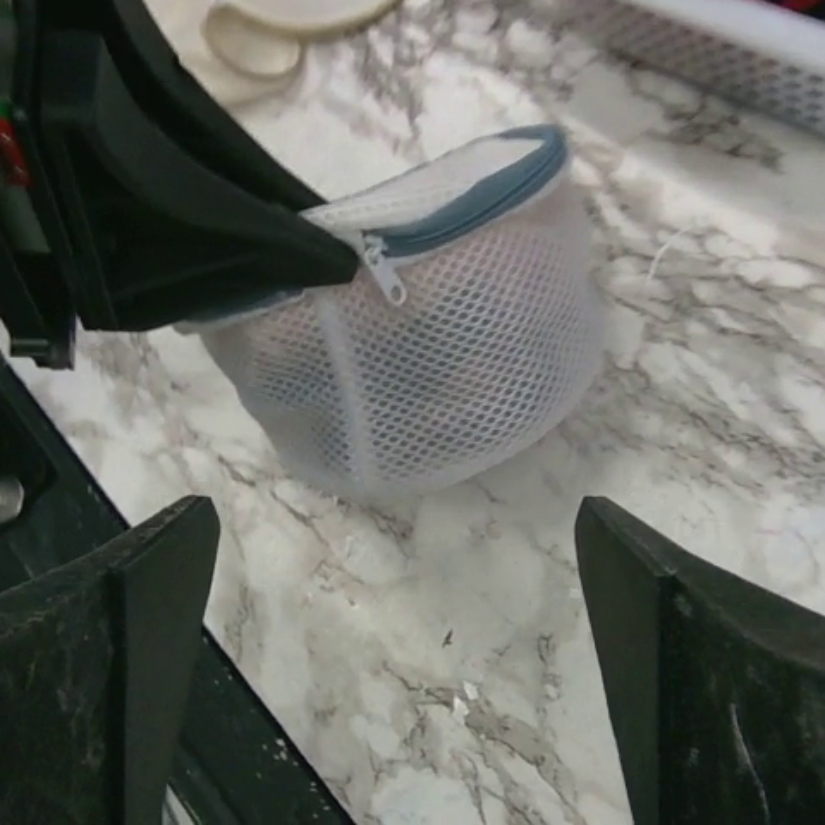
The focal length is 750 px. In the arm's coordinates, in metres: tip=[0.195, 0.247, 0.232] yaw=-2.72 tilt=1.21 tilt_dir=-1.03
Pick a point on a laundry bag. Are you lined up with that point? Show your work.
Laundry bag: at (432, 336)
Spot straight below the gripper: (552, 594)
Gap right in the picture: about -0.017 m
Gap up in the picture: about 0.079 m
Picture right, in the arm's axes = (cos(yaw), sin(yaw)) = (cos(-2.72), sin(-2.72)) = (-0.912, -0.409)
Picture up, in the arm's axes = (-sin(yaw), cos(yaw)) = (0.409, -0.912)
Move = gap right * picture right + gap up * picture up = -0.017 * (-0.912, -0.409) + 0.079 * (0.409, -0.912) = (0.048, -0.065) m
Target = tip + move = (0.195, 0.247) + (0.048, -0.065) = (0.243, 0.182) m
Length of the move = sqrt(0.048^2 + (-0.065)^2) = 0.081 m
Lined up (within 0.02 m)? 0.081 >= 0.02, so no
